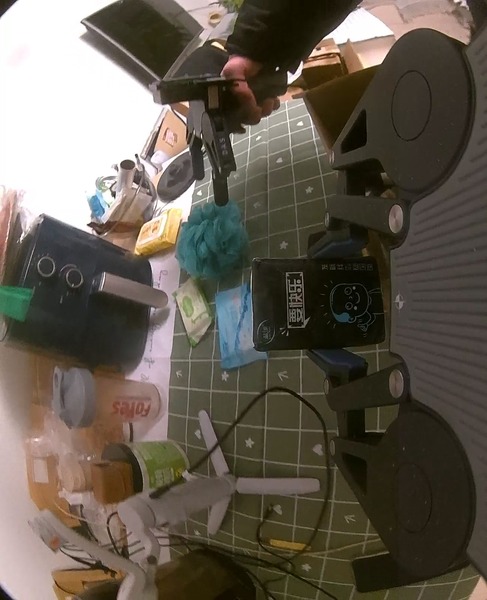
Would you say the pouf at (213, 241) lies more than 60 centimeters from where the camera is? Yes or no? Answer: no
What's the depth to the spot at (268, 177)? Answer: approximately 47.9 centimeters
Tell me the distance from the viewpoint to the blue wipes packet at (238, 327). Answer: approximately 40.2 centimeters
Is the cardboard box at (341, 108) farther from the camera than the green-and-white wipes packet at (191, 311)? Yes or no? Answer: no
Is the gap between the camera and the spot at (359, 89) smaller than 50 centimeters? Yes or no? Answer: yes
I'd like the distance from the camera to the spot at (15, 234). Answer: approximately 29.8 centimeters
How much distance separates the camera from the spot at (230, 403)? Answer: approximately 39.1 centimeters
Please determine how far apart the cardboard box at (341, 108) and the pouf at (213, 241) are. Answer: approximately 25.5 centimeters
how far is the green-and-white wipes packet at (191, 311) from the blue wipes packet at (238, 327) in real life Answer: approximately 9.8 centimeters
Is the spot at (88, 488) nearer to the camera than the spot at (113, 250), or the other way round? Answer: the spot at (88, 488)
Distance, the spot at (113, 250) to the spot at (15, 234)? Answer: approximately 21.7 centimeters
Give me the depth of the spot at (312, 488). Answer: approximately 28.6 centimeters
